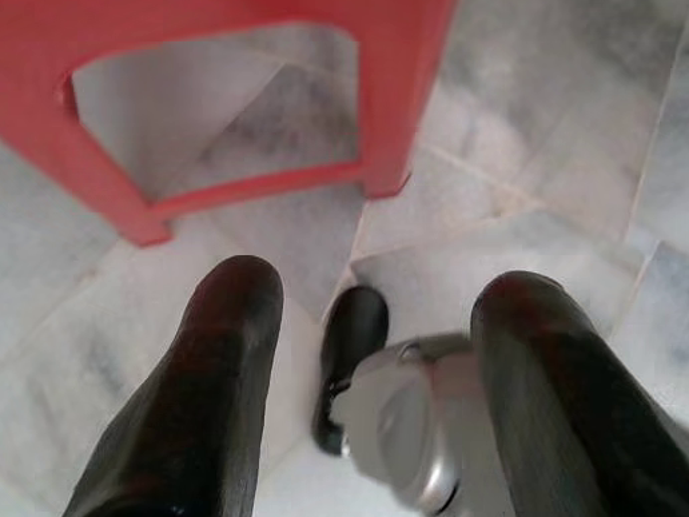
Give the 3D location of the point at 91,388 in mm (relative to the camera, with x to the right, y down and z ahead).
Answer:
(-297, 152, 626)

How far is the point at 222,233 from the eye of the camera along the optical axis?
642 mm

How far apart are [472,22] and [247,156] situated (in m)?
0.323

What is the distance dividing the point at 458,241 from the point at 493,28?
268 mm

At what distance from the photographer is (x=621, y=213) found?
674 millimetres

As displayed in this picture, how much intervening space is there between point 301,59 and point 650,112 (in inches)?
17.29

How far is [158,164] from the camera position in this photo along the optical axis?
646 millimetres

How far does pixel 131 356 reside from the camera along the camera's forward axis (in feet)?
2.065

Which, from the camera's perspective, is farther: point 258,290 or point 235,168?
point 235,168

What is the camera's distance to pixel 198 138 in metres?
0.650

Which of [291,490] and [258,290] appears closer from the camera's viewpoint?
[258,290]

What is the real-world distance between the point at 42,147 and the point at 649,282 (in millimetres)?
664

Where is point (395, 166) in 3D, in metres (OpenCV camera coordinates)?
(0.049, -0.088, 0.527)

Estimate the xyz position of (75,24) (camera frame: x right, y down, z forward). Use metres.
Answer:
(-0.110, -0.095, 0.223)

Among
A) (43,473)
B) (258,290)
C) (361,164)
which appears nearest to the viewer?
(258,290)

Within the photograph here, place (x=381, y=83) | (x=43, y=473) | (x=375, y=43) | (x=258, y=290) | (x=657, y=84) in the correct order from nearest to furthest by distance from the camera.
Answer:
(x=258, y=290)
(x=375, y=43)
(x=381, y=83)
(x=43, y=473)
(x=657, y=84)

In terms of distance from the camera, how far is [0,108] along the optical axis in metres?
0.278

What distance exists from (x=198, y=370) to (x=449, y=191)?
62.0 centimetres

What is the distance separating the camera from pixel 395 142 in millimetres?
465

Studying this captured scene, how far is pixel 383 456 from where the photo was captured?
0.312 metres

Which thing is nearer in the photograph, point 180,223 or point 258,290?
point 258,290

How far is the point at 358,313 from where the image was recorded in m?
0.612

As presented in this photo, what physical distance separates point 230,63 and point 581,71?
0.432 meters
